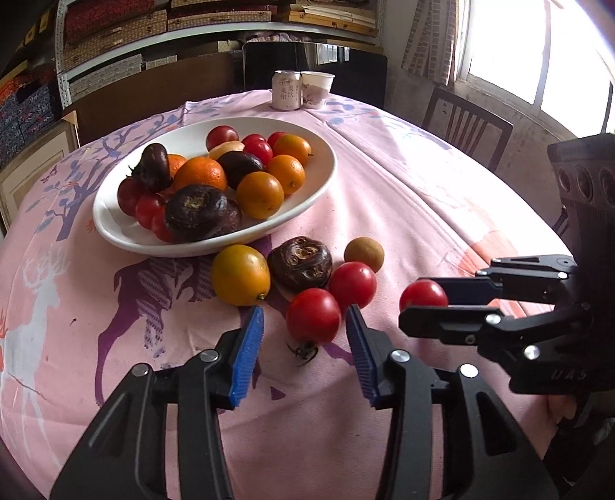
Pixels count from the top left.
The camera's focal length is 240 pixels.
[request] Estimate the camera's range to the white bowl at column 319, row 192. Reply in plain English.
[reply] The z-distance from the camera to the white bowl at column 319, row 192 is 6.7 inches.
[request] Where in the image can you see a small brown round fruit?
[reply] column 364, row 253
